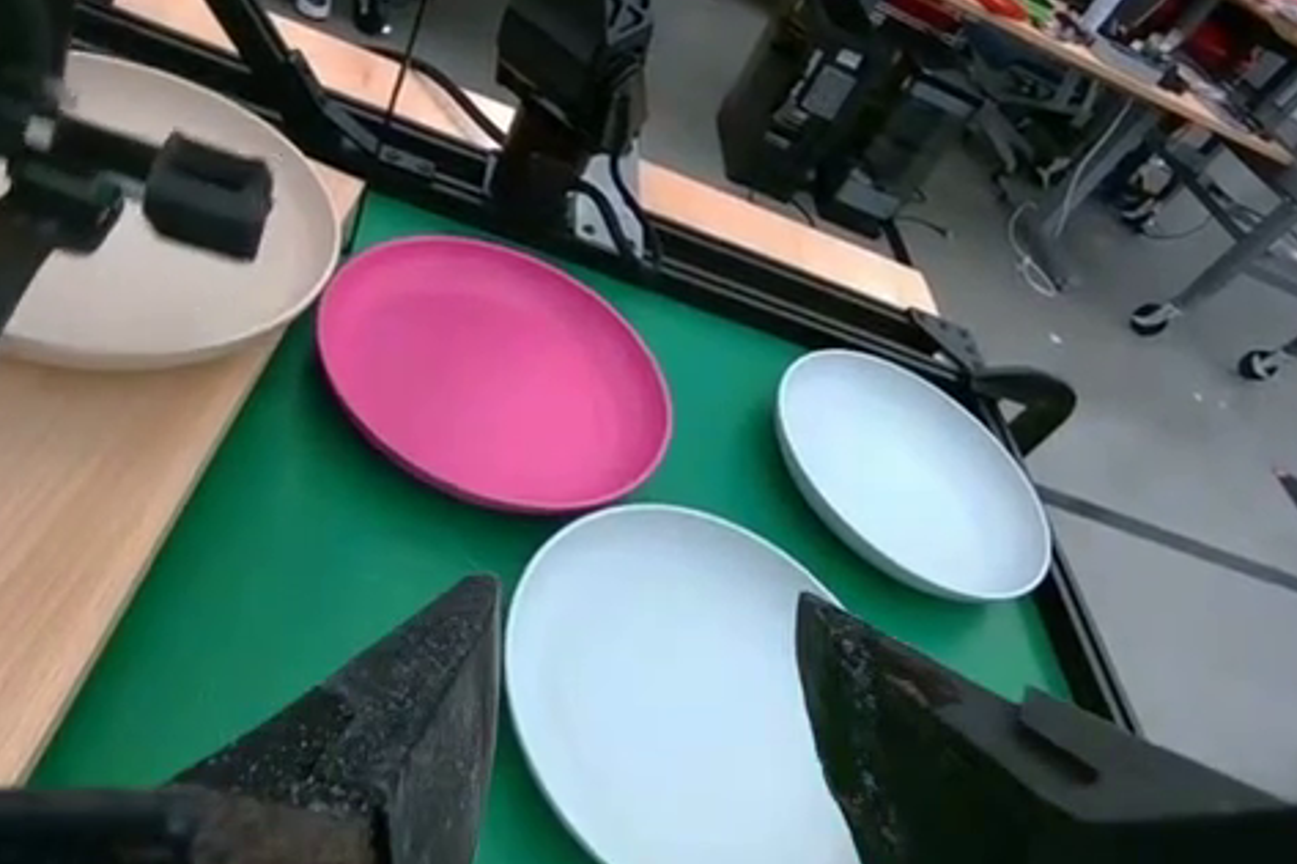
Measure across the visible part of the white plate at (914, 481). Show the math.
True size: about 18.5 cm
Edge pixels: (784, 379), (1037, 581)
Apparent size = sqrt((1037 - 784)^2 + (581 - 379)^2) = 324 px
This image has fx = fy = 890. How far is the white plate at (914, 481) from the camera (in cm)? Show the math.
Depth = focal length * true size / apparent size = 890 * 18.5 / 324 = 50.8 cm
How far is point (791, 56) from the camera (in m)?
2.643
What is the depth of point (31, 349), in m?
0.320
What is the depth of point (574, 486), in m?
0.434
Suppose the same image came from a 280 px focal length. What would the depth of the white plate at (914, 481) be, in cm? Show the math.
Depth = focal length * true size / apparent size = 280 * 18.5 / 324 = 16.0 cm
